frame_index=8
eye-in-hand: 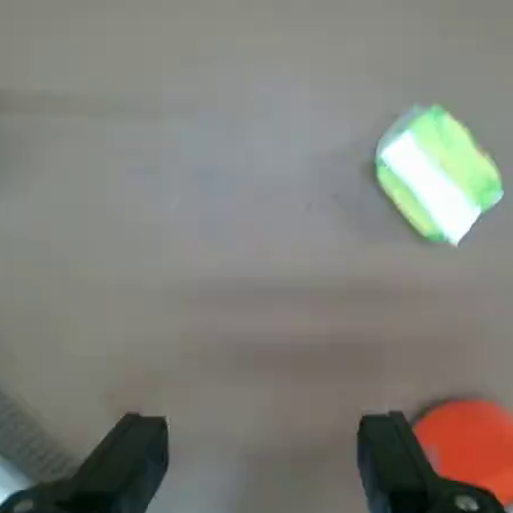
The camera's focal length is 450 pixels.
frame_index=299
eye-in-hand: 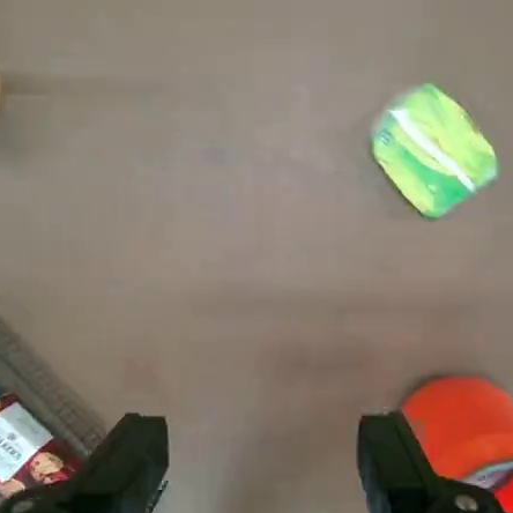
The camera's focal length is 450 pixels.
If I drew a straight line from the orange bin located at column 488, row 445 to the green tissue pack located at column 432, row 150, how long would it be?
32.4 cm.
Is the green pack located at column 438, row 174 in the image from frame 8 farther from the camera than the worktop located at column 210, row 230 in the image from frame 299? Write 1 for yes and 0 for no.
0
